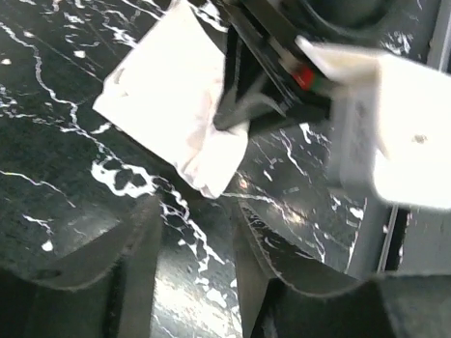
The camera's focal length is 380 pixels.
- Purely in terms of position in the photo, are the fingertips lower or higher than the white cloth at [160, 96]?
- lower
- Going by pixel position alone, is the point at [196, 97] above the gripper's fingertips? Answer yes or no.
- yes
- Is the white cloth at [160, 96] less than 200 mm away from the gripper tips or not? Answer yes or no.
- yes
